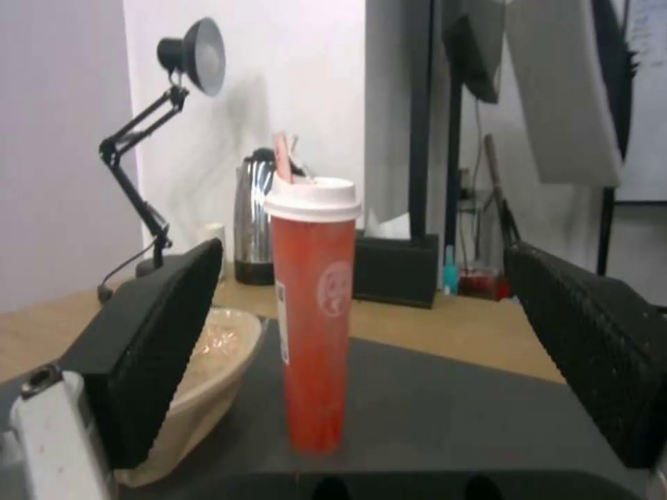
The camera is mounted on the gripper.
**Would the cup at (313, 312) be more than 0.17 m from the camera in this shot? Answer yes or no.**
Yes.

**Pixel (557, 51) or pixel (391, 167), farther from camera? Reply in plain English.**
Checking pixel (557, 51) against pixel (391, 167), the farther from the camera turns out to be pixel (557, 51).

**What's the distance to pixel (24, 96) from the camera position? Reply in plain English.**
The scene depth at pixel (24, 96) is 0.920 m.

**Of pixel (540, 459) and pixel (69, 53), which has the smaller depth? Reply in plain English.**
Comparing pixel (540, 459) with pixel (69, 53), the nearer to the camera is pixel (540, 459).

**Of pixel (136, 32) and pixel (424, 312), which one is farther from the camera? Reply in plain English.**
Between pixel (424, 312) and pixel (136, 32), the greater distance from the camera belongs to pixel (136, 32).

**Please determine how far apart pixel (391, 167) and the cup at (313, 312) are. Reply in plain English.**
As the crow flies, pixel (391, 167) to the cup at (313, 312) is 0.643 m.

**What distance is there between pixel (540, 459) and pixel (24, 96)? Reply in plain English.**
From pixel (540, 459) to pixel (24, 96) it is 1.290 m.

